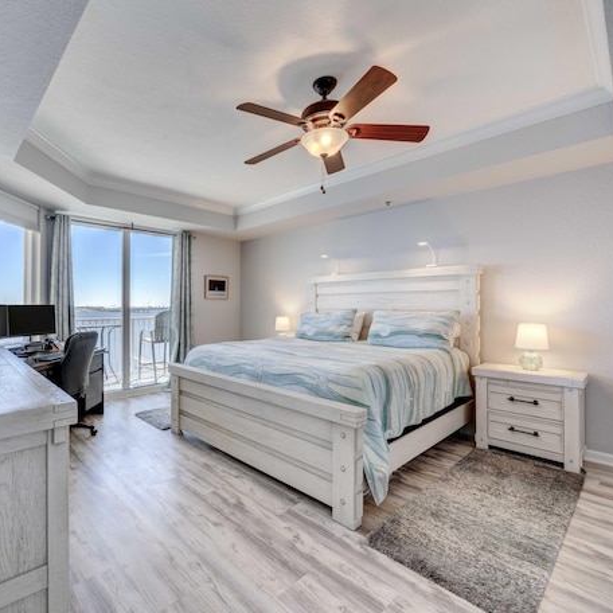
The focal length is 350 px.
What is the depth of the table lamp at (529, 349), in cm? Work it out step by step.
Endpoints: (531, 323), (531, 370)
True span ≈ 38.0 cm
Apparent span = 370 - 323 = 47 px
Distance = focal length * true span / apparent span = 350 * 38.0 / 47 = 283.0 cm
